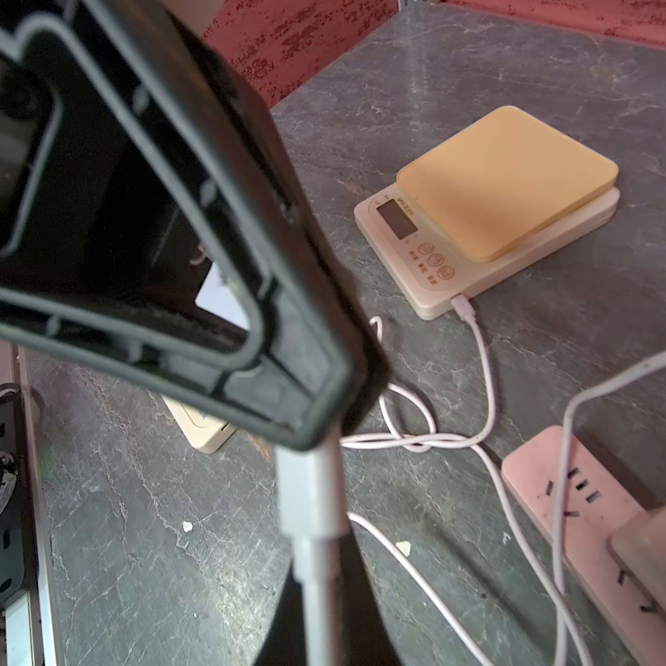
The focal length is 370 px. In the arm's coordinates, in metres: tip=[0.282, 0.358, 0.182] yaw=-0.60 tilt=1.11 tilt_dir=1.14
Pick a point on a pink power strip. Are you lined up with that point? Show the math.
Pink power strip: pixel (603, 505)
Where the gripper would land, going straight down: (407, 581)
Offset right in the picture ~ 0.106 m
Offset up in the picture ~ 0.028 m
Picture right, in the arm's axes = (cos(yaw), sin(yaw)) = (cos(-0.60), sin(-0.60)) = (0.825, -0.565)
Picture up, in the arm's axes = (-sin(yaw), cos(yaw)) = (0.565, 0.825)
Move = offset right * picture right + offset up * picture up = 0.106 * (0.825, -0.565) + 0.028 * (0.565, 0.825) = (0.103, -0.037) m
New position = tip + move = (0.282, 0.358) + (0.103, -0.037) = (0.385, 0.321) m
Distance to move = sqrt(0.103**2 + (-0.037)**2) = 0.109 m
Lined up (within 0.02 m)? 0.109 >= 0.02, so no
